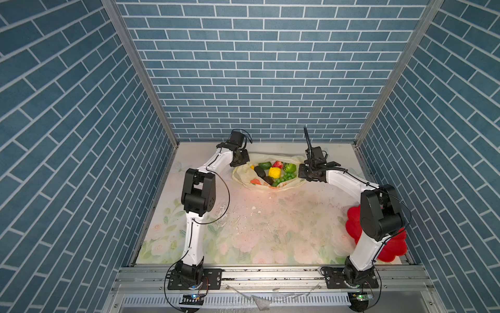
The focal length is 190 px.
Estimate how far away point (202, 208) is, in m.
0.596
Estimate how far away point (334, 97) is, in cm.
102.9
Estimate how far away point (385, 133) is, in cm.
101.4
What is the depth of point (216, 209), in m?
0.943
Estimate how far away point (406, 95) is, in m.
0.871
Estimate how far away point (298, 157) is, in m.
0.983
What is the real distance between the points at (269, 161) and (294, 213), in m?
0.313
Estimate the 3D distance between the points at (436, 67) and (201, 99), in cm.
102.3
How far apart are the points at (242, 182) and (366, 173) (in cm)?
73.6
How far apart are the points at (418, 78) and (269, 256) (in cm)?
97.4
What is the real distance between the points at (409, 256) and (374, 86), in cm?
82.3
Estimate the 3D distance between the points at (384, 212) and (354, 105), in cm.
72.8
